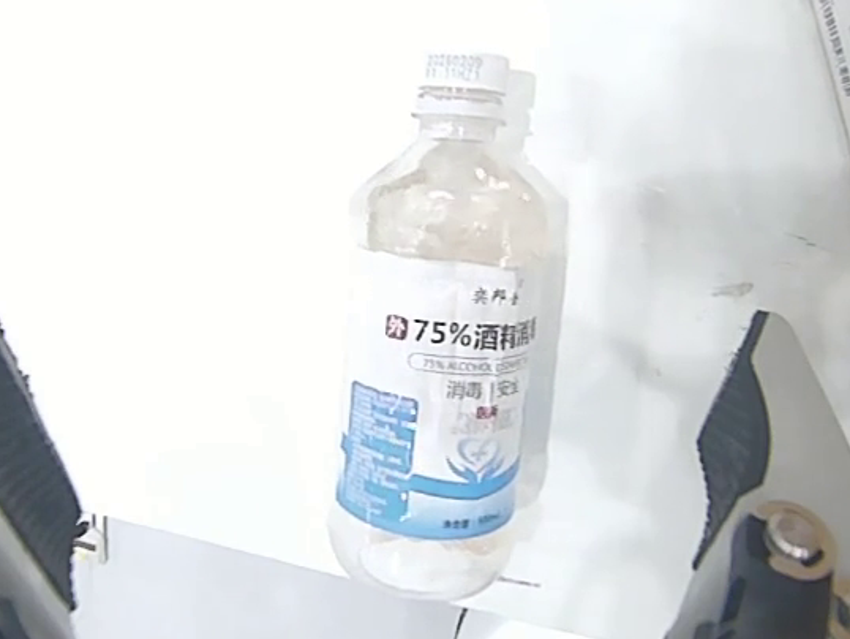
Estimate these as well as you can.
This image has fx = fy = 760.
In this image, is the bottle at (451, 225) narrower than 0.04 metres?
No
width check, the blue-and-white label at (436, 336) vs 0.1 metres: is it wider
No
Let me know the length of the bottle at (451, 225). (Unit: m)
0.175
